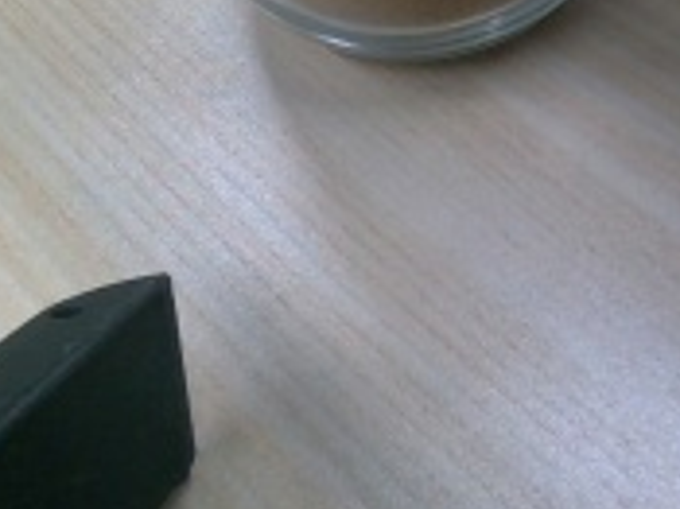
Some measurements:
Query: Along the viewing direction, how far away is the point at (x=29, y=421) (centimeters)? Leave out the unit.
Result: 7.3
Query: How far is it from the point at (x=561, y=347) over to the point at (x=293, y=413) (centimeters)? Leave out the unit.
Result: 4.0
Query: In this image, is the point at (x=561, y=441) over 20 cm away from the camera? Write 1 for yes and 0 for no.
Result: 0
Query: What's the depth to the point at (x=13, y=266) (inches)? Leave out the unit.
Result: 5.7
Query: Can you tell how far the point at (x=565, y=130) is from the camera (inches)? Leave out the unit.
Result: 5.4
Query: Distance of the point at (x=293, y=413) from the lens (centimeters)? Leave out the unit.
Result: 12.4
